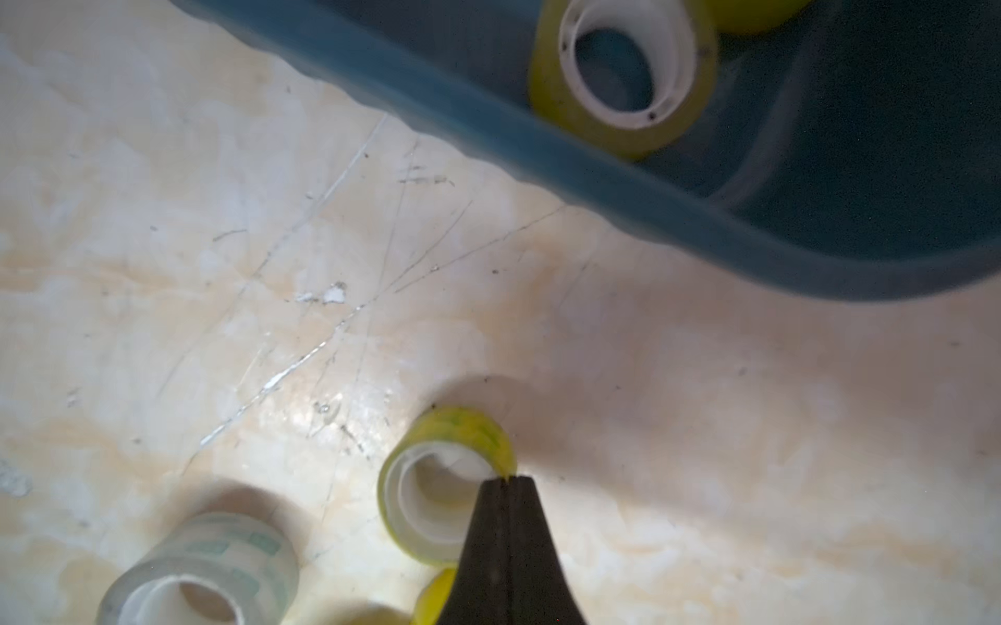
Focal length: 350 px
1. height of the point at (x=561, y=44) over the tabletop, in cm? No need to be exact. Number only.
2
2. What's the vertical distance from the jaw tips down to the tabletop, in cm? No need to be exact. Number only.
3
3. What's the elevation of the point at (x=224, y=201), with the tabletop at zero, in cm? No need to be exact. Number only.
0
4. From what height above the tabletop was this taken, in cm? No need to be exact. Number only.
12
